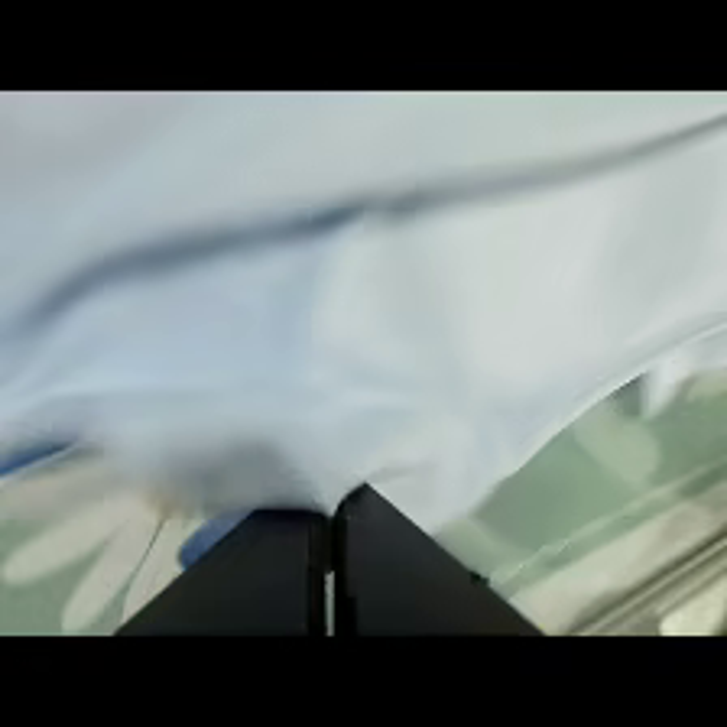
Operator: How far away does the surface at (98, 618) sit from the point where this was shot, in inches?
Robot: 8.6
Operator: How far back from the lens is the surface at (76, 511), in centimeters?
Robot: 20.0
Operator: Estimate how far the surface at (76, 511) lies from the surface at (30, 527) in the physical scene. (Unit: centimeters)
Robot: 1.1
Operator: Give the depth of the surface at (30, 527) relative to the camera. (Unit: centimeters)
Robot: 19.4
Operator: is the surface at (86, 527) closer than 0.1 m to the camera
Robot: no
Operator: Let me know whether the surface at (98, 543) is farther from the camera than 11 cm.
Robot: yes
